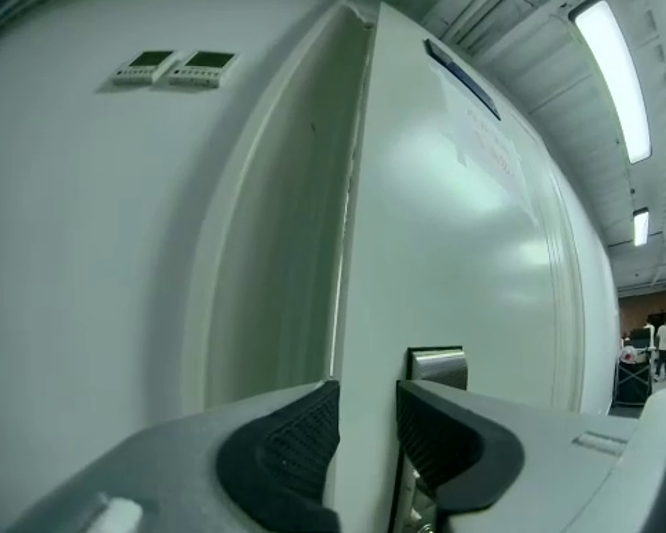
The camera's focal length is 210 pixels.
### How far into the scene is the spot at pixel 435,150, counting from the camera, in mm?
214

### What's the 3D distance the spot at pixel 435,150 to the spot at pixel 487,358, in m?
0.252

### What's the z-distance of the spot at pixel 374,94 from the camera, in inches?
7.8

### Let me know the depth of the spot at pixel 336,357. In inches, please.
4.9

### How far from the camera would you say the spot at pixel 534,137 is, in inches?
25.0

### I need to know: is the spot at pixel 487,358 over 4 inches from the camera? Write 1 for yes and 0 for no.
1

